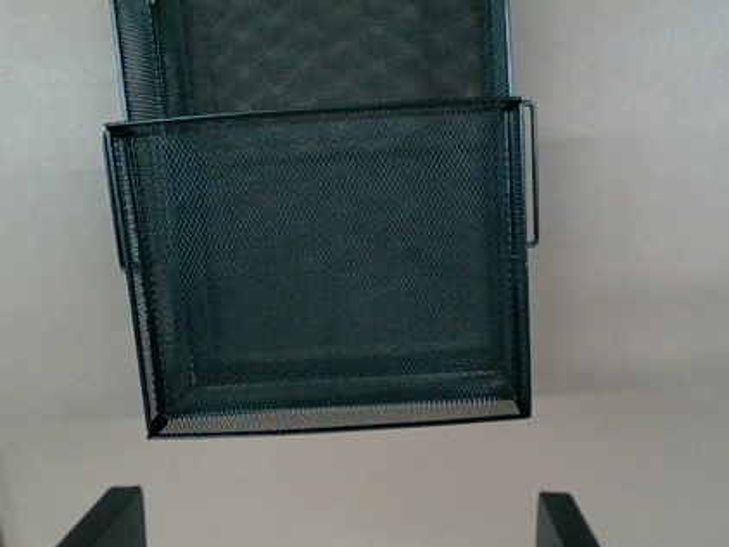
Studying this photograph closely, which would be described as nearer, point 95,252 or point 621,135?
point 621,135

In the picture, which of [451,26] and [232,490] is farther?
[232,490]

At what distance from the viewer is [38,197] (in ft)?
1.849

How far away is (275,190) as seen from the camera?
0.544 metres

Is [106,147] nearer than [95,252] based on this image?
Yes

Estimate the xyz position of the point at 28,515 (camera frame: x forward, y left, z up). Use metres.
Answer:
(0.614, 0.303, -0.218)

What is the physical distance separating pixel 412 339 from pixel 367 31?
0.823ft

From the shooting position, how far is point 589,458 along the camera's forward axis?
0.580m

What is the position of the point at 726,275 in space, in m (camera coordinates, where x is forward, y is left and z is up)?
(0.547, -0.304, -0.001)

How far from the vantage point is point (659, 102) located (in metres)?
0.526

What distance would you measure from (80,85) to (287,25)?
176 millimetres

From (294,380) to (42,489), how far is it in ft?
0.853

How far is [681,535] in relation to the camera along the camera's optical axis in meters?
0.589

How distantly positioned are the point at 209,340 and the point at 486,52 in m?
0.325

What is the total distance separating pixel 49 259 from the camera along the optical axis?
572mm

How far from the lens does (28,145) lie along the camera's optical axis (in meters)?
0.557

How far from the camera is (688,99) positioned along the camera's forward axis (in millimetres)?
525
